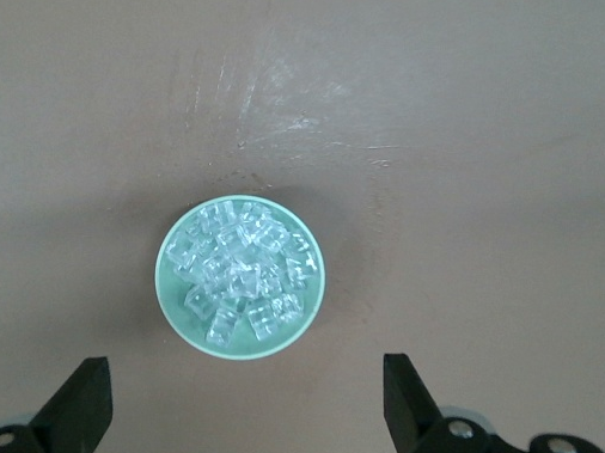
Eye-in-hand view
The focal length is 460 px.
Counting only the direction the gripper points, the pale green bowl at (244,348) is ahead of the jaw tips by 0.207 meters.
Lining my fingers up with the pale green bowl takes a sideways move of 0.015 meters left.
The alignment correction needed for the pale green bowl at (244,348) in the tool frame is 0.015 meters left and 0.091 meters down.
